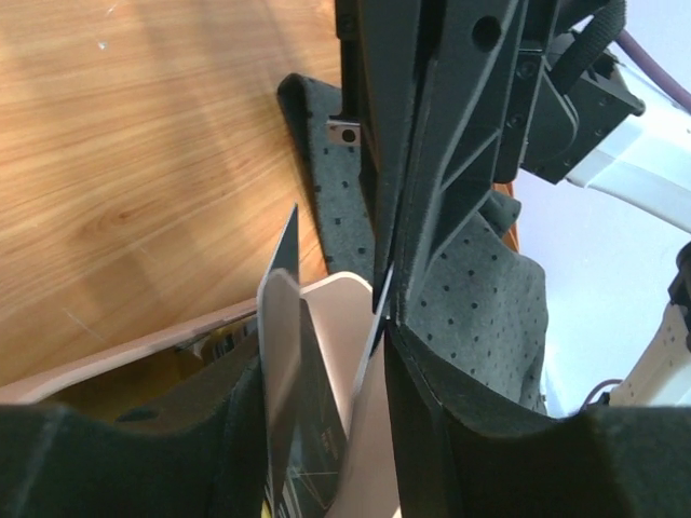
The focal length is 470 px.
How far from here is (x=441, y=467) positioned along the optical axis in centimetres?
6.8

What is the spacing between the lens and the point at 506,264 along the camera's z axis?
0.344 meters

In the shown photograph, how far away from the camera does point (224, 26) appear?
9.57 inches

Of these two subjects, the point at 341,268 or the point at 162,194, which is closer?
the point at 162,194

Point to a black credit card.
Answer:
(287, 368)

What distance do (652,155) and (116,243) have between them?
0.268m

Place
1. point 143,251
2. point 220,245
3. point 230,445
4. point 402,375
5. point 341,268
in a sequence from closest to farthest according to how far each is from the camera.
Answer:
point 230,445
point 402,375
point 143,251
point 220,245
point 341,268

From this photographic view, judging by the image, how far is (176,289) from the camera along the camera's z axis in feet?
0.570

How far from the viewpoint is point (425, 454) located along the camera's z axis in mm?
79

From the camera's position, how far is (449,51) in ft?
0.421

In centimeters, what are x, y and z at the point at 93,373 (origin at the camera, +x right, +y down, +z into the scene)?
(-5.2, 2.4, 9.5)

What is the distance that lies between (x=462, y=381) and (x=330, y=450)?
13.2 centimetres

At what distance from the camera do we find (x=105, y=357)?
0.325 feet

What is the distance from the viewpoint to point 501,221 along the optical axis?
50.8 centimetres

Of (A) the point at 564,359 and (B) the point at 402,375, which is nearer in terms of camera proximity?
(B) the point at 402,375

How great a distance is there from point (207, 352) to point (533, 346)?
1.314 ft

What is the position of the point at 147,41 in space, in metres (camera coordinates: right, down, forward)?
(-0.082, -0.090, 0.192)

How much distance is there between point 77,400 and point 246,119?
0.158 meters
